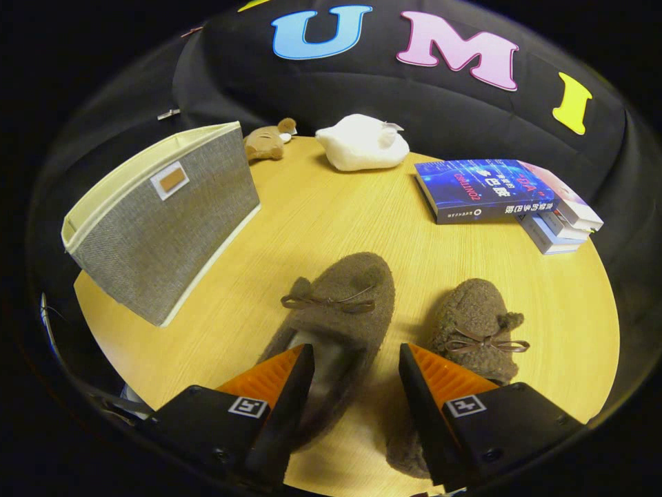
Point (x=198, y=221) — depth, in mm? 247 mm
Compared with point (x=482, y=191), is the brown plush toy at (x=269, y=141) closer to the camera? no
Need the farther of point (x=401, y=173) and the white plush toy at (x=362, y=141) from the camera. point (x=401, y=173)
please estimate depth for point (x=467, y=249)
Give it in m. 0.294 m
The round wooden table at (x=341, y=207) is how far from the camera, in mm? 370 mm
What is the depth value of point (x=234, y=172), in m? 0.276 m
